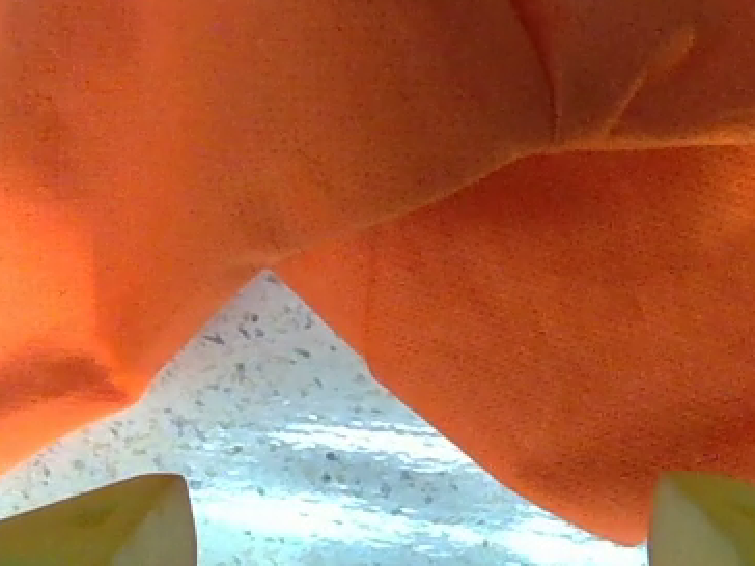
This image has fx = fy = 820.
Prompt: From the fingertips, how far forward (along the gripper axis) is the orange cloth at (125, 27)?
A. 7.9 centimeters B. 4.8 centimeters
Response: A. 7.9 centimeters

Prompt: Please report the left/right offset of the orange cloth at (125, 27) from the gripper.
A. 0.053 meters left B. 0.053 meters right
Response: A. 0.053 meters left

